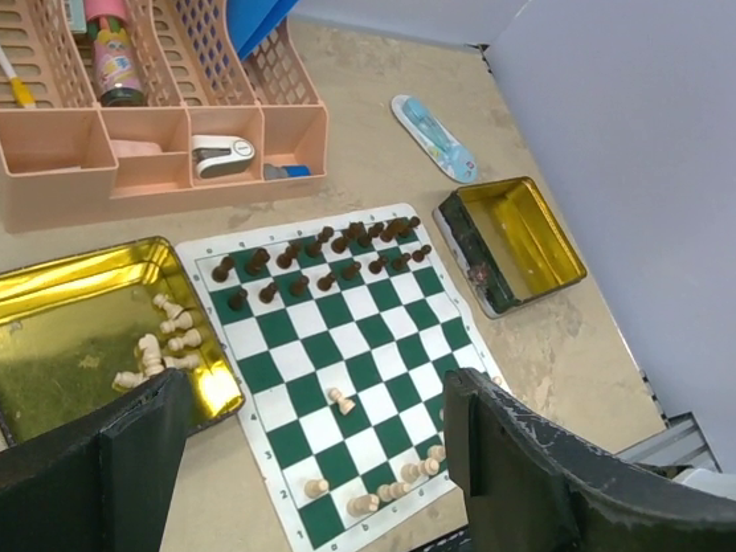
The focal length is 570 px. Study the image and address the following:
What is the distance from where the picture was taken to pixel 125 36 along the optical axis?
585 mm

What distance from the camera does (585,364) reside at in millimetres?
800

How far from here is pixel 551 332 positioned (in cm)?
79.2

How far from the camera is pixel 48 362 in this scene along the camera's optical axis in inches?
17.90

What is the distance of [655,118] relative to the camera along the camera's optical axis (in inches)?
33.88

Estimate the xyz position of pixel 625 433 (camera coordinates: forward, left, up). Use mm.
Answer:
(775, -349, -214)

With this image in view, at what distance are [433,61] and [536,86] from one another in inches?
8.04

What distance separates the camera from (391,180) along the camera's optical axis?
769 millimetres

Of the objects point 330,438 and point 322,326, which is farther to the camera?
point 322,326

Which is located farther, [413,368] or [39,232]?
[413,368]

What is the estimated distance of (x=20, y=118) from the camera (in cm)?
45.6

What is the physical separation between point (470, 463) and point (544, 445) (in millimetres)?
33

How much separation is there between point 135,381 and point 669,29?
2.803 feet

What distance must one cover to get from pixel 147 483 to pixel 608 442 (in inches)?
29.75

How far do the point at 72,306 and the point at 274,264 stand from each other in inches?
8.09

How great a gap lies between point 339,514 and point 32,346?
11.99 inches

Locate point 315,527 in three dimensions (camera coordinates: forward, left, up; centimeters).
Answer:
(50.7, 4.7, -22.6)

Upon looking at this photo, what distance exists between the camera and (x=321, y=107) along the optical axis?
63.2 centimetres

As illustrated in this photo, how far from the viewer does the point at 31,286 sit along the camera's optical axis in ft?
1.479

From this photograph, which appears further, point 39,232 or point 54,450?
point 39,232

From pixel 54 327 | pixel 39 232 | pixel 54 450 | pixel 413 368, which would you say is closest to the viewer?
pixel 54 450

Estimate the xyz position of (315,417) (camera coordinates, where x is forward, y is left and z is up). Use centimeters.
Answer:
(55.5, 5.2, -13.9)

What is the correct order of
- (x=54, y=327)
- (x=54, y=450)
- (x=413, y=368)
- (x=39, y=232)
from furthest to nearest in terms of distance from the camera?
(x=413, y=368) > (x=39, y=232) > (x=54, y=327) > (x=54, y=450)
